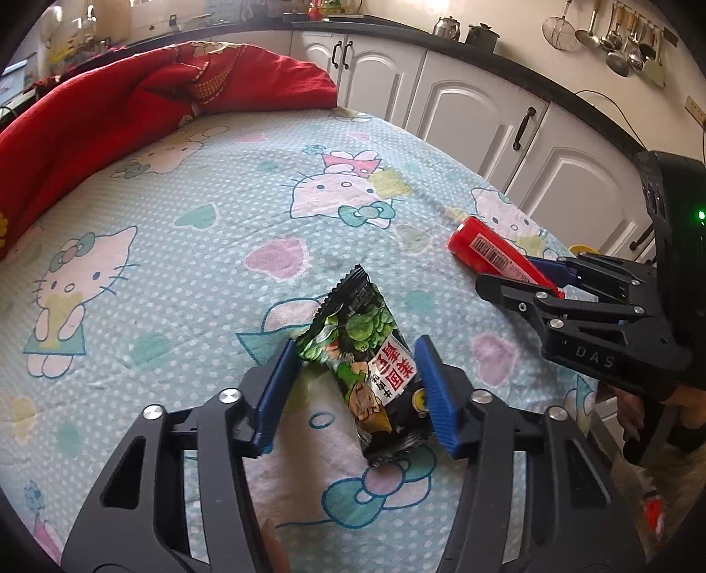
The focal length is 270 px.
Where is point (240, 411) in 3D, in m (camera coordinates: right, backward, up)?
(-0.034, -0.071, -0.040)

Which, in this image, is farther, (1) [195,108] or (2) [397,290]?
(1) [195,108]

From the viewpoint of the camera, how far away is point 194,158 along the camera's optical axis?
8.10 inches

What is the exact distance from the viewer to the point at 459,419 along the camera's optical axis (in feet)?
0.229

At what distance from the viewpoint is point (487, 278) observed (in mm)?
157

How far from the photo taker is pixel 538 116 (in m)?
0.450

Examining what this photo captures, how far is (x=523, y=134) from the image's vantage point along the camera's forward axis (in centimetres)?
50.8

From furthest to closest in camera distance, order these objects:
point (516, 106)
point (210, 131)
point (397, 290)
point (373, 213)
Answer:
point (516, 106)
point (210, 131)
point (373, 213)
point (397, 290)

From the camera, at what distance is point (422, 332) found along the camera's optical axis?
0.139 m

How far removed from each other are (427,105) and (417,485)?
891 mm

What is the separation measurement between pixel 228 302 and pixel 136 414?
0.077 metres

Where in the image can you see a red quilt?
(132, 115)

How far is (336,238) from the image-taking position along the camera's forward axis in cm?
17.0

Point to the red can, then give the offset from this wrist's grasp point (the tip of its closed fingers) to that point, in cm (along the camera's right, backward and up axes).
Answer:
[493,255], offset (9.1, -2.8, 5.1)

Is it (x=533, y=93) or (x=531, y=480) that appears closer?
(x=531, y=480)

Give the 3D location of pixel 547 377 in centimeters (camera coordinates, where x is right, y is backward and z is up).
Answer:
(12.3, -13.2, -6.2)

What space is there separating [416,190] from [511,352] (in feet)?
0.509

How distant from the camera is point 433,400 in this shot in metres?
0.087
